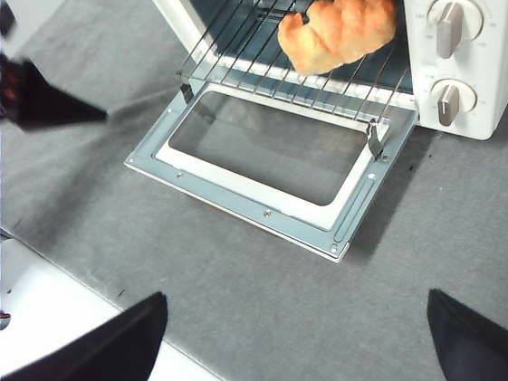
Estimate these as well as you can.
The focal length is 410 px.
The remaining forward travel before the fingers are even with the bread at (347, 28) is 274 millimeters.
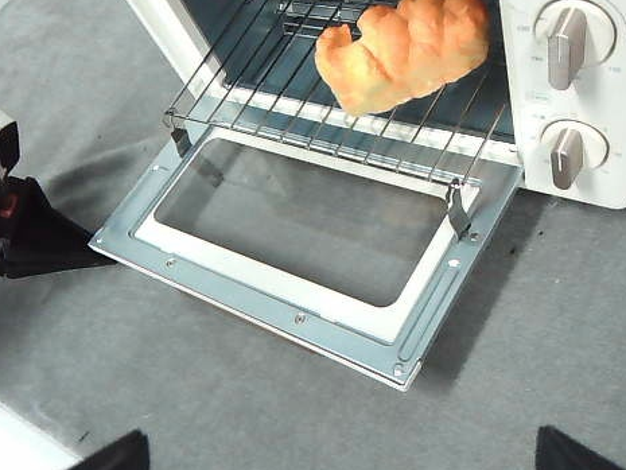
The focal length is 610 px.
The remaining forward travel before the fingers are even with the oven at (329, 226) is 350 millimeters.
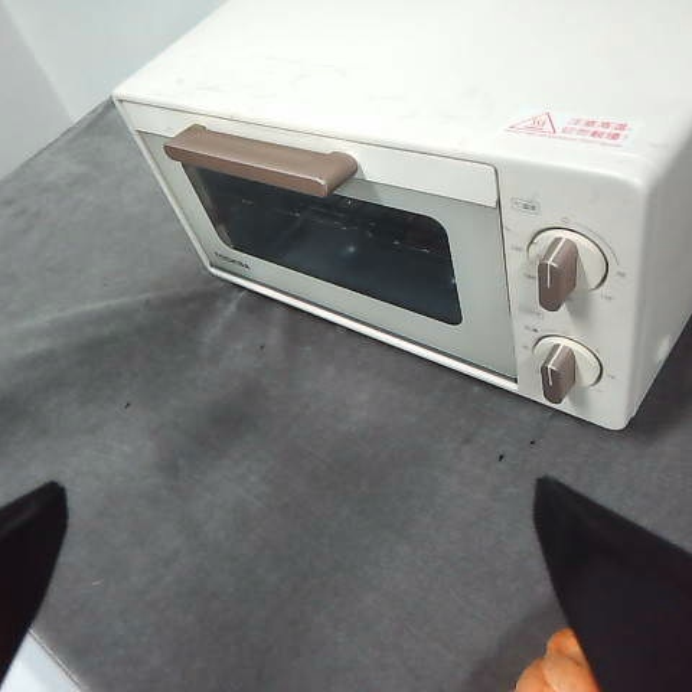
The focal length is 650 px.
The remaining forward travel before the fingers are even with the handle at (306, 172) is 250 millimeters.
